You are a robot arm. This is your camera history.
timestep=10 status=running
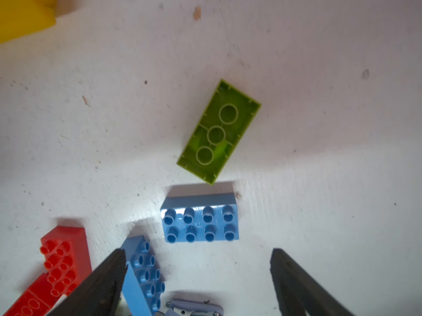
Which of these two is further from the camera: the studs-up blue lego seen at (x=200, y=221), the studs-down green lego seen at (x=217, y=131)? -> studs-up blue lego
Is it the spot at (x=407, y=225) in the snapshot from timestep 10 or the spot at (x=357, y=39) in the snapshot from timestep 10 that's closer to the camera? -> spot at (x=357, y=39) in the snapshot from timestep 10
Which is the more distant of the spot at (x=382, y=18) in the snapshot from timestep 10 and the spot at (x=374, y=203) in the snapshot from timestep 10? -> spot at (x=374, y=203) in the snapshot from timestep 10
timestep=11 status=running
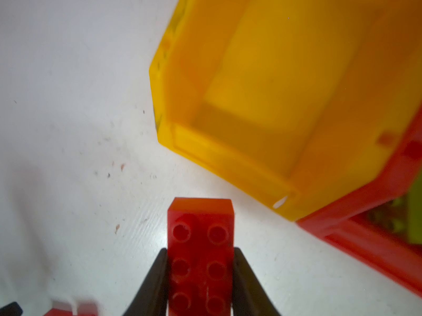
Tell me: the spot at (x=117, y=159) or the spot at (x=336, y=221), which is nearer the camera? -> spot at (x=336, y=221)
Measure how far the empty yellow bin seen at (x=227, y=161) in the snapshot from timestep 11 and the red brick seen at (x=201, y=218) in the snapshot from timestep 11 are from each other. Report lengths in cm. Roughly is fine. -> 6
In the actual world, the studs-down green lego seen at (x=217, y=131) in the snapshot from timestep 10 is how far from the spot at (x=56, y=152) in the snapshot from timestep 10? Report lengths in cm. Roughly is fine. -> 15
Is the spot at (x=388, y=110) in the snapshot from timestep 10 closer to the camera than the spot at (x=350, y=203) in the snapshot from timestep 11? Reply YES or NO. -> NO
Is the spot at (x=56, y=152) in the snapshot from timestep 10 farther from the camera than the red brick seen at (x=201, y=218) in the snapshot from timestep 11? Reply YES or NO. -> YES
